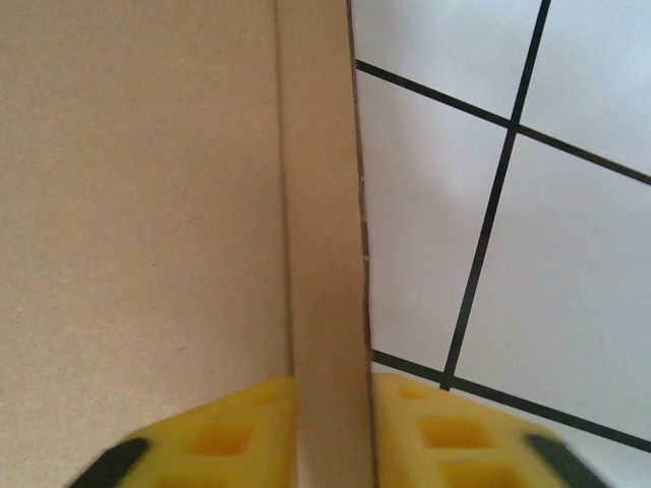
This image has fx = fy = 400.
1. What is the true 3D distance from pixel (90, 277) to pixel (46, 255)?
15 millimetres
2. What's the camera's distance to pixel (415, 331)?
140 millimetres
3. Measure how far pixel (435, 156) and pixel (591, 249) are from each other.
71 millimetres
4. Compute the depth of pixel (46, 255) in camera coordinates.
126 millimetres
